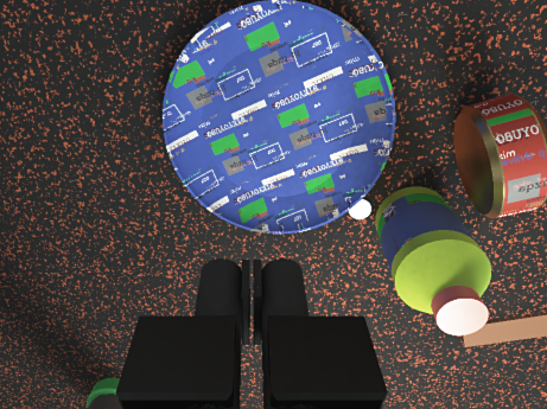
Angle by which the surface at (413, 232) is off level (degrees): 90
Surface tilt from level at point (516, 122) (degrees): 51
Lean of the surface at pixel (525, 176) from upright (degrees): 87
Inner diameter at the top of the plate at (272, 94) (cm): 18
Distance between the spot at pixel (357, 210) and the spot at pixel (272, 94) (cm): 13
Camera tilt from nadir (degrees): 25
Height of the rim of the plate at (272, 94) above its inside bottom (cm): 2
